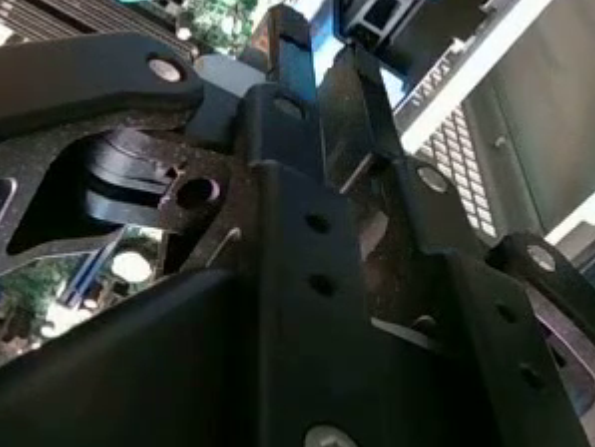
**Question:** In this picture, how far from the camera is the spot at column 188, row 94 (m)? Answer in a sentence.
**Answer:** In this image, the depth of the spot at column 188, row 94 is roughly 0.108 meters.

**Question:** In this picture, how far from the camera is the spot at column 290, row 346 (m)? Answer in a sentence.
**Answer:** In this image, the depth of the spot at column 290, row 346 is roughly 0.075 meters.

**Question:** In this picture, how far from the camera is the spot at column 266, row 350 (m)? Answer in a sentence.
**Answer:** In this image, the depth of the spot at column 266, row 350 is roughly 0.073 meters.

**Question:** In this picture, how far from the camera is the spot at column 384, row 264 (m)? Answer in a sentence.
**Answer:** In this image, the depth of the spot at column 384, row 264 is roughly 0.118 meters.

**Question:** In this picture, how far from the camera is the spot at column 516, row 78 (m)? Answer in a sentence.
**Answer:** In this image, the depth of the spot at column 516, row 78 is roughly 0.288 meters.

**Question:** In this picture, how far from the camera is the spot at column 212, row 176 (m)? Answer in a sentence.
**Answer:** In this image, the depth of the spot at column 212, row 176 is roughly 0.114 meters.

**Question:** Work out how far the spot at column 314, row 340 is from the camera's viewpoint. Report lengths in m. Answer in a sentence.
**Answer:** The distance between the camera and the spot at column 314, row 340 comes out to 0.078 meters.

